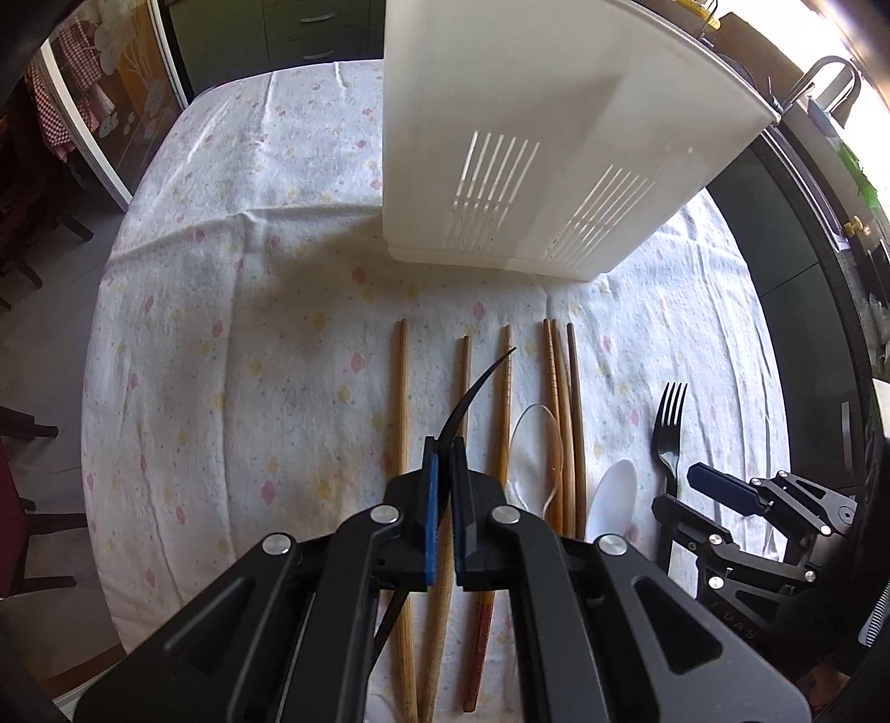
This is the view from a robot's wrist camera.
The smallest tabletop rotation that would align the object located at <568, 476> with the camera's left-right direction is 89 deg.
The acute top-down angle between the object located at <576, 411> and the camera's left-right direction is 89 deg.
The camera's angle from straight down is 18 deg.
